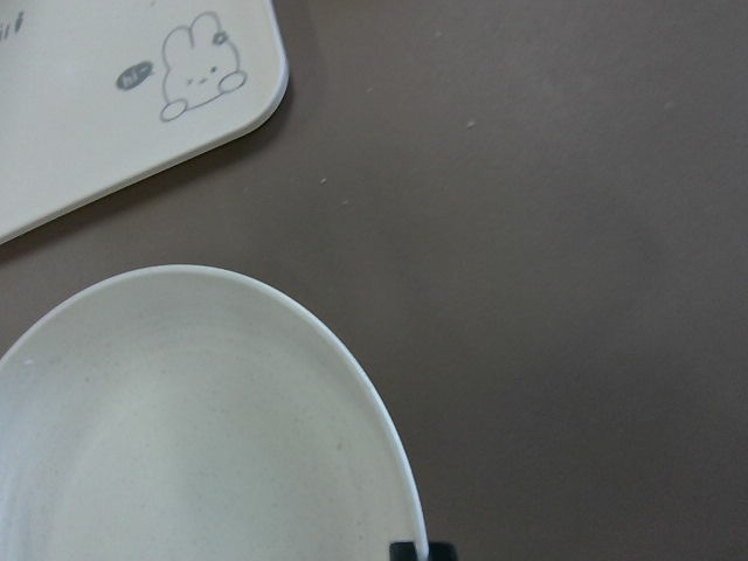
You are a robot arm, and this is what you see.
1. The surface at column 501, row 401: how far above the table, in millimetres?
It's 0 millimeters up.
